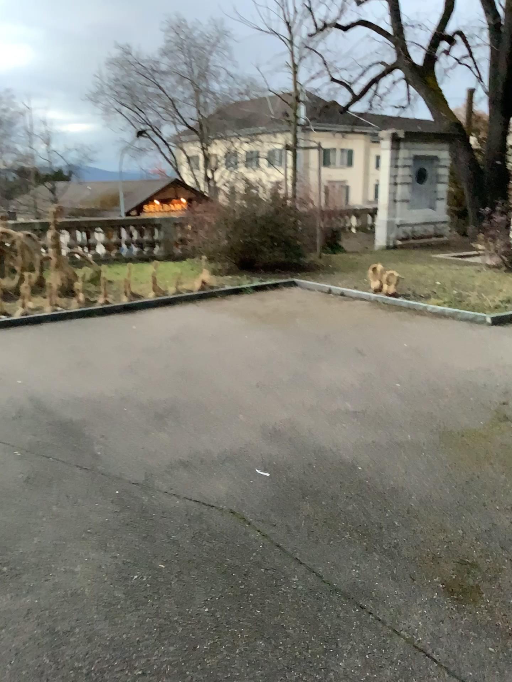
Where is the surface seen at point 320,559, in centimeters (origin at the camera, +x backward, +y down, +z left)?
(-232, 93, -27)

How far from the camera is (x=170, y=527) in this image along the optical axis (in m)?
2.56

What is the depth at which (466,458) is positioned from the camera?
3.14 m

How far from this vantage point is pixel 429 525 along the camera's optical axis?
2.55 meters

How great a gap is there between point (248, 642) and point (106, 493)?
3.97 ft

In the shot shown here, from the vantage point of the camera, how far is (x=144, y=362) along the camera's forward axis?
4949mm

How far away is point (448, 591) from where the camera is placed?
2.13 m

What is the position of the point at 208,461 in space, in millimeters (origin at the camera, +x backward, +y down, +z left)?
(-3195, 718, 264)

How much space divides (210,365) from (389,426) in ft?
5.86

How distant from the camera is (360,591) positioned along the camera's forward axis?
7.00 feet

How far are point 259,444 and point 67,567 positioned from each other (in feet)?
4.49

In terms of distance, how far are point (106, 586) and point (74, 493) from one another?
2.54 feet

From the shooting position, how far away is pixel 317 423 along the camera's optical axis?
364 cm

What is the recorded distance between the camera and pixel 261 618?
79.5 inches

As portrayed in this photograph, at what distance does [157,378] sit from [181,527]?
6.89 feet

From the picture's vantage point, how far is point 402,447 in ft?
10.8

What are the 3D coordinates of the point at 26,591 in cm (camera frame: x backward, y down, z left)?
(-216, 98, 87)

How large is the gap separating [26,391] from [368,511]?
2.82 meters
